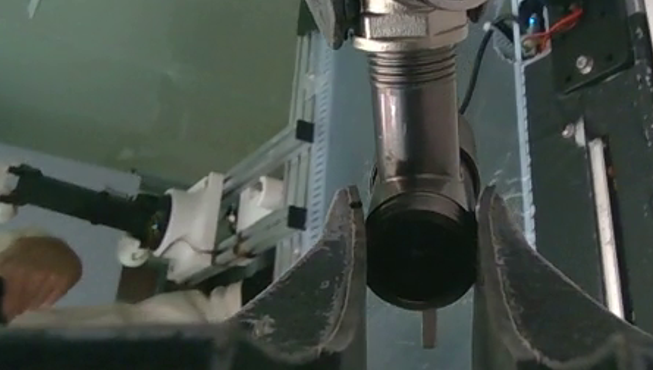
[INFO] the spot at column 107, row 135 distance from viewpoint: 199 centimeters.
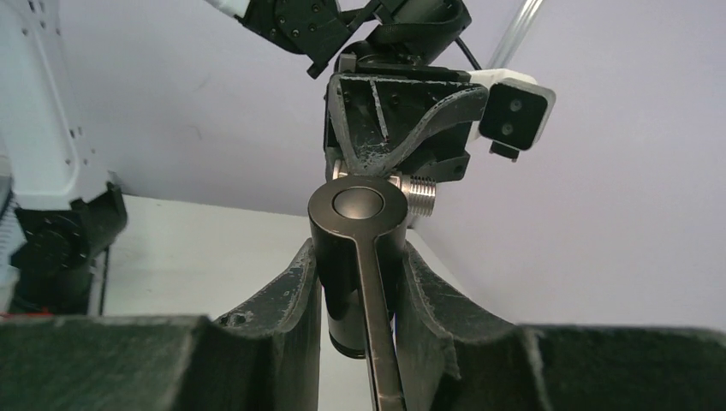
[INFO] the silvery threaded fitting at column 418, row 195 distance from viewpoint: 18 centimeters.
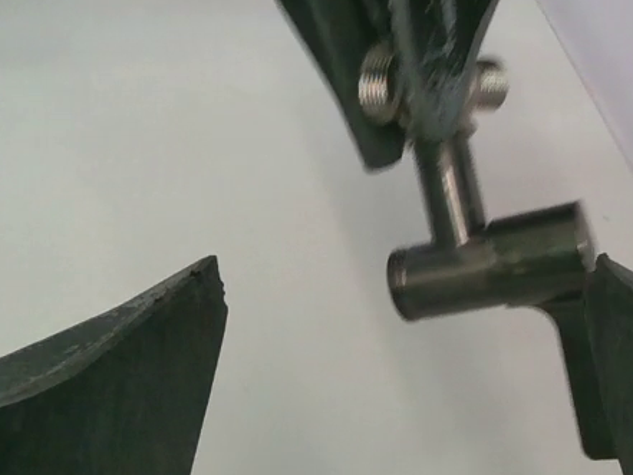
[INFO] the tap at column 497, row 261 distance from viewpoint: 18 centimeters.
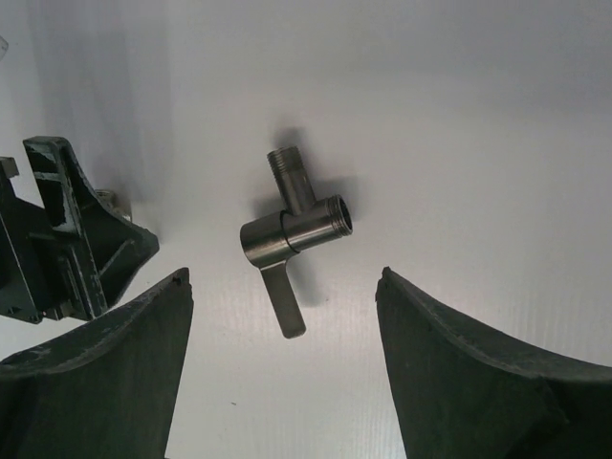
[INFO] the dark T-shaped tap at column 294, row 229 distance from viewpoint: 24 centimeters.
